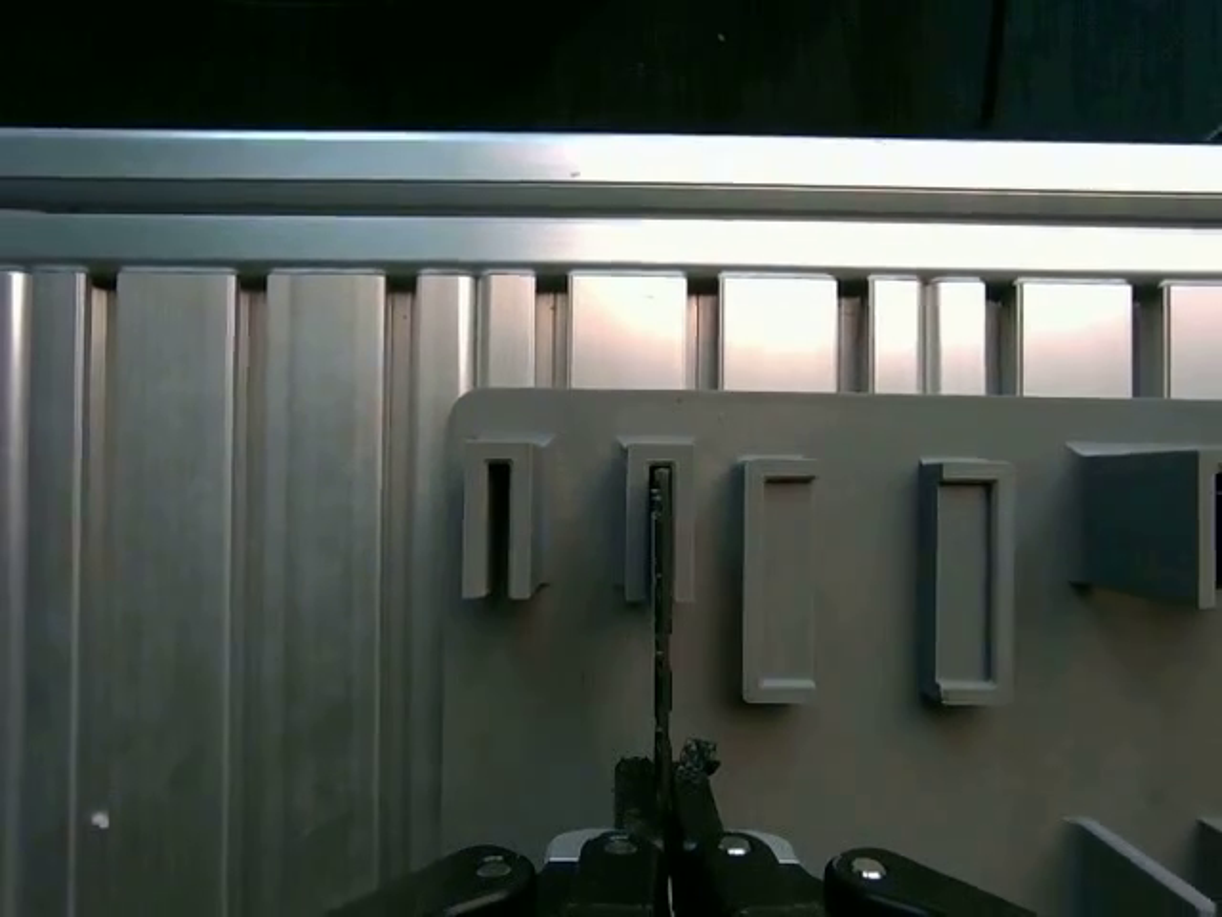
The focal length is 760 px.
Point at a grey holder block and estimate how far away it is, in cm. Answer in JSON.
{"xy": [965, 501], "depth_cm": 18.3}
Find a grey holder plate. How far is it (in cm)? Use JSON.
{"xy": [948, 621], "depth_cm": 18.3}
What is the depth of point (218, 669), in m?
0.194
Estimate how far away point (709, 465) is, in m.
0.190
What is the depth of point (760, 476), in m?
0.180
